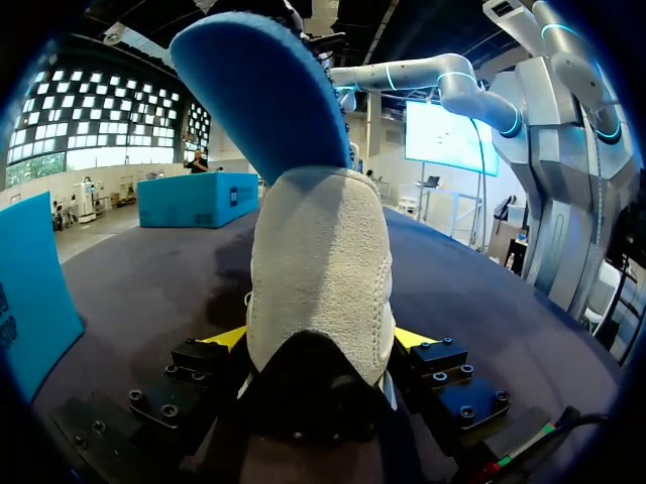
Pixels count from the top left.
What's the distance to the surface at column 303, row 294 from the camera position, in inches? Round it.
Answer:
It's 3 inches away.
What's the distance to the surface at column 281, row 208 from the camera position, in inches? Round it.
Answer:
It's 3 inches away.
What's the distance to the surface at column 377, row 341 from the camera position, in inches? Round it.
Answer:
It's 3 inches away.
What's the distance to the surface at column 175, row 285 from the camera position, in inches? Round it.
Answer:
It's 9 inches away.
